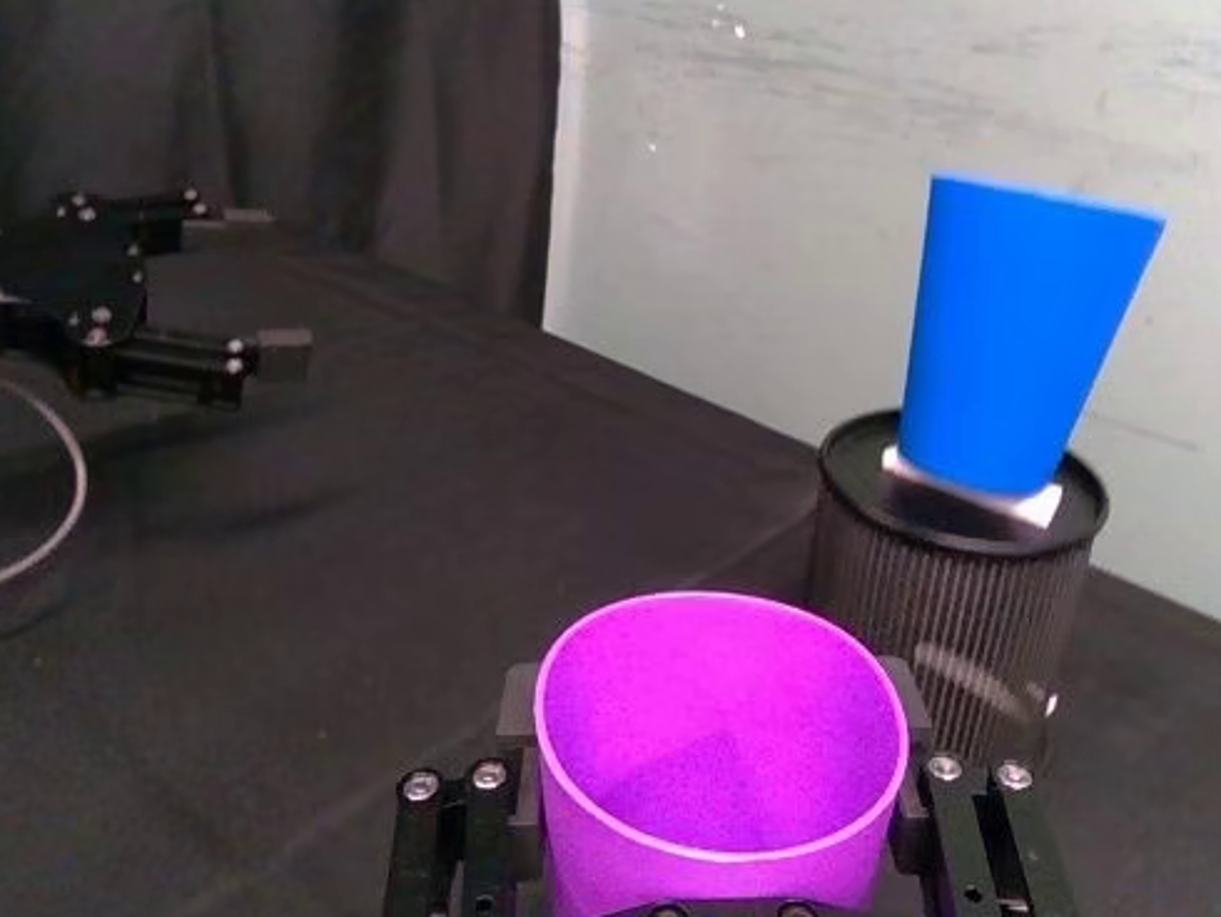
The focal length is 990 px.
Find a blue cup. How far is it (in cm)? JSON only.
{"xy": [1030, 277], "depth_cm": 25.1}
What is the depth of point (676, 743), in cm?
16.8
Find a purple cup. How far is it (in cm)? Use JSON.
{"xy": [721, 733], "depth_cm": 16.7}
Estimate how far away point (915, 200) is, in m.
0.77
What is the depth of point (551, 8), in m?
0.91
